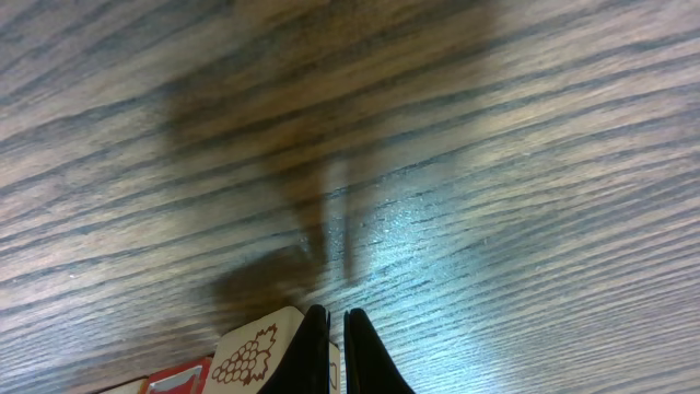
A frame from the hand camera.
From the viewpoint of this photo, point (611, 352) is 12.4 cm away.
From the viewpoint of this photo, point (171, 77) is 7.2 cm away.
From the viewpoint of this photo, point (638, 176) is 8.6 cm away.
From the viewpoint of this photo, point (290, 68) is 7.1 cm away.
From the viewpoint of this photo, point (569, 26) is 6.8 cm away.
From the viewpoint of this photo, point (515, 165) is 8.4 cm away.
